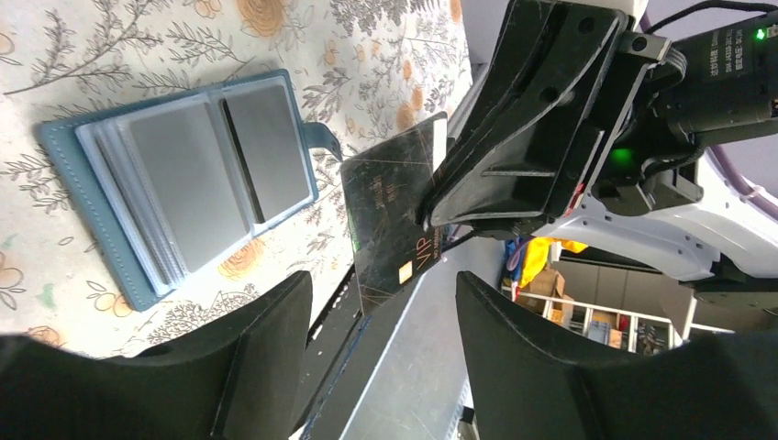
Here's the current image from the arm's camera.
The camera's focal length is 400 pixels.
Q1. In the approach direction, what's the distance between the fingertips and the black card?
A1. 3.0 cm

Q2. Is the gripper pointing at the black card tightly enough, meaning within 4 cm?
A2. Yes

